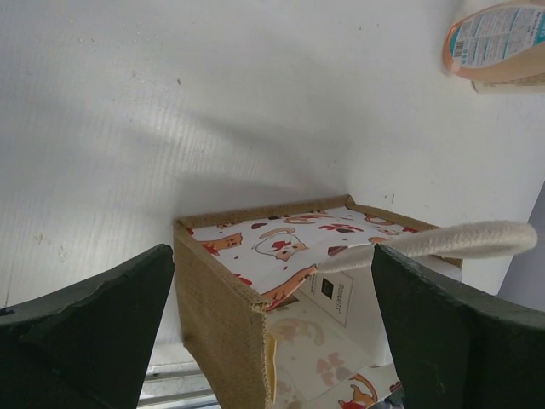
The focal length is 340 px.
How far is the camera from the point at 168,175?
29.0cm

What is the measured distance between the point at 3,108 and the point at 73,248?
11.1 centimetres

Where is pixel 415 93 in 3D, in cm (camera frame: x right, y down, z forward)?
(18.5, -14.8, 42.8)

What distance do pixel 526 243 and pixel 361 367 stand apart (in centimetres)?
21.3

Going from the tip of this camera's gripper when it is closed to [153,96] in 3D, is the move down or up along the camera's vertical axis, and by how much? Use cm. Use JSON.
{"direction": "up", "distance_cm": 10.7}

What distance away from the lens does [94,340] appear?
8.8cm

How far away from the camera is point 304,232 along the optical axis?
0.888 feet

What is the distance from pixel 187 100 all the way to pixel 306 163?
144 millimetres

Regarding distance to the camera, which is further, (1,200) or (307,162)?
(307,162)

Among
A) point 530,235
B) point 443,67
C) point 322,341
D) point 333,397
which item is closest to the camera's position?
point 530,235

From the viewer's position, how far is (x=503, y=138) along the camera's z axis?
57.8 cm

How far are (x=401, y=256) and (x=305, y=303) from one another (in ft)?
0.962

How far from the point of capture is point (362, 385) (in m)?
0.295

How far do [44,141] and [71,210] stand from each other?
54 mm

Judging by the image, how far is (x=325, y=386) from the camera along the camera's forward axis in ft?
0.970

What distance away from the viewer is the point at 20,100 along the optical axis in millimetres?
224

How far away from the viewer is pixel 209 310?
0.860 ft

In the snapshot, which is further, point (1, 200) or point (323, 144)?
point (323, 144)

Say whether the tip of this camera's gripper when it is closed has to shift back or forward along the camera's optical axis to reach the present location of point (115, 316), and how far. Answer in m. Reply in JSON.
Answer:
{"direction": "back", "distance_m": 0.051}

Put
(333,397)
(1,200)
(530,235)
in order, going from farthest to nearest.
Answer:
(333,397), (1,200), (530,235)

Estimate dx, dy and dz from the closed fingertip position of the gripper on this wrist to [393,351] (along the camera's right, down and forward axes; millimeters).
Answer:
(43, 33, -31)

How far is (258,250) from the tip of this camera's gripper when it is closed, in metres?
0.108

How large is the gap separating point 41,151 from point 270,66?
0.203 metres

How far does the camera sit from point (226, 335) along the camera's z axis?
0.807 ft

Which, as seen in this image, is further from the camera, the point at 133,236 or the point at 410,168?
the point at 410,168

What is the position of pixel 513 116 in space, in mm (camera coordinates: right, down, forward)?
(420, -159, 575)

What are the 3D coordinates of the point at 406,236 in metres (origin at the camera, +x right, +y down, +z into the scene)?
(0.064, 0.014, 0.159)
